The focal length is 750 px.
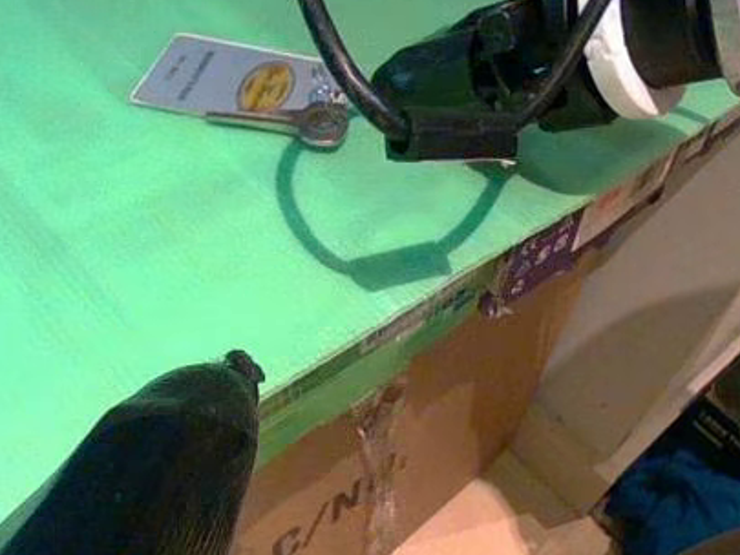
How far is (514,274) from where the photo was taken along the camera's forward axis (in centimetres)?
30.1

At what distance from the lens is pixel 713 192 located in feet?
1.827

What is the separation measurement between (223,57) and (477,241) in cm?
14.6

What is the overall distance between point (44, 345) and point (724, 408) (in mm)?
803

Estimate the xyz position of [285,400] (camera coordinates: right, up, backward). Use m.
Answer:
(-0.026, -0.040, -0.236)

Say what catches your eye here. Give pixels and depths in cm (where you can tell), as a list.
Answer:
- green board (52, 199): 27.6 cm
- white pass card (223, 73): 33.2 cm
- key (296, 119): 31.1 cm
- cardboard box (401, 457)
- black cable (331, 28)

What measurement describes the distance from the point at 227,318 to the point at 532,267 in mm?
132

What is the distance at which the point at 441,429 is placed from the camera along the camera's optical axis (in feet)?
2.103

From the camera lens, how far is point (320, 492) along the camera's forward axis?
49.4 cm

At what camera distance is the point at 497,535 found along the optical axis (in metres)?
0.825

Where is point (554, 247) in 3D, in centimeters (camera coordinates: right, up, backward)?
(8.0, 1.2, -31.3)

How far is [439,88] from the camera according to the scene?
0.925ft

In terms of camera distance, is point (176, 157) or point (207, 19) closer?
point (176, 157)

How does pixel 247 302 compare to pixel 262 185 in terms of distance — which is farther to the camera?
pixel 262 185

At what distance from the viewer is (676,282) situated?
63.5 centimetres

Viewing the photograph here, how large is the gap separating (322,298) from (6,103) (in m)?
0.156

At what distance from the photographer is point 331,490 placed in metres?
0.511

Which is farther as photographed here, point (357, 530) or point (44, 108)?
point (357, 530)
